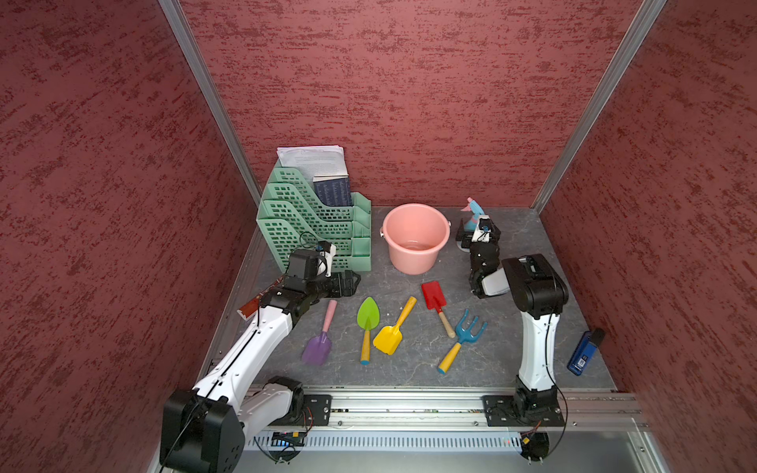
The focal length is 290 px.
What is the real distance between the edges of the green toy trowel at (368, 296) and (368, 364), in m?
0.211
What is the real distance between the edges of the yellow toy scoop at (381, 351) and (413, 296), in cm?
19.5
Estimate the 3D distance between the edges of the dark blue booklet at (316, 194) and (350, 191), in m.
0.129
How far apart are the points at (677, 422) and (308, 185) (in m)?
1.198
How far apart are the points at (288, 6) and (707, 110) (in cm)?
98.4
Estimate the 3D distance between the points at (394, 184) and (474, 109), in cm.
40.7
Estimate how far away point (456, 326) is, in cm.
90.6
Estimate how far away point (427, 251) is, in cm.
87.2
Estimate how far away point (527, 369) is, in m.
0.657
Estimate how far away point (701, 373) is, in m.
0.615
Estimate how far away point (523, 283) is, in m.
0.604
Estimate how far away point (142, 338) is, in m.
0.655
